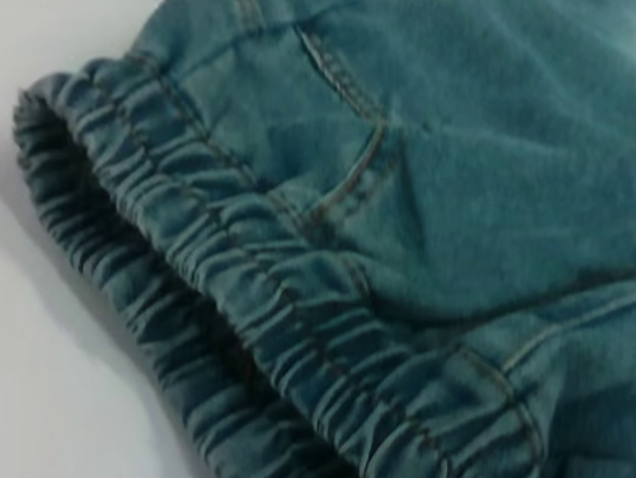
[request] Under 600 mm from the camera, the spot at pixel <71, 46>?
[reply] Yes
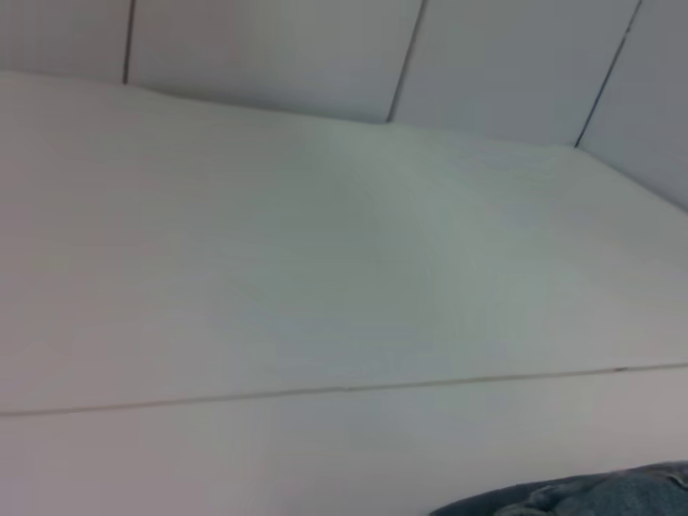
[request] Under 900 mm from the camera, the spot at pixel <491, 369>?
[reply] Yes
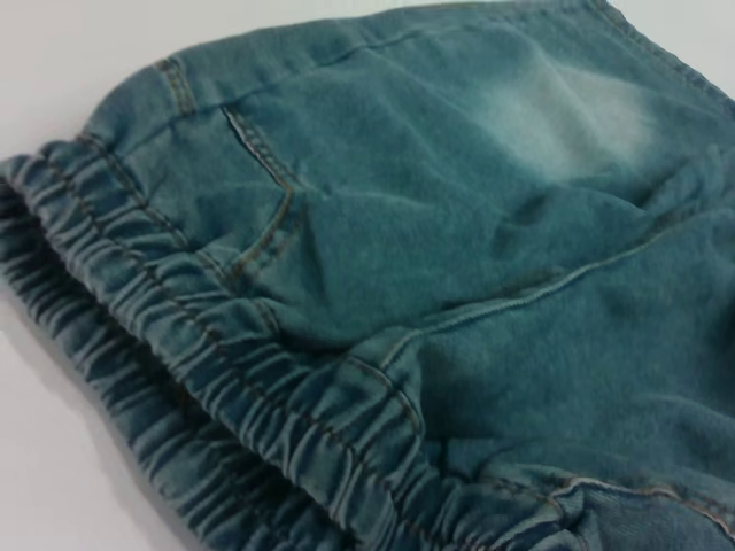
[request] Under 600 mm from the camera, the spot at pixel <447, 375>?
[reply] Yes
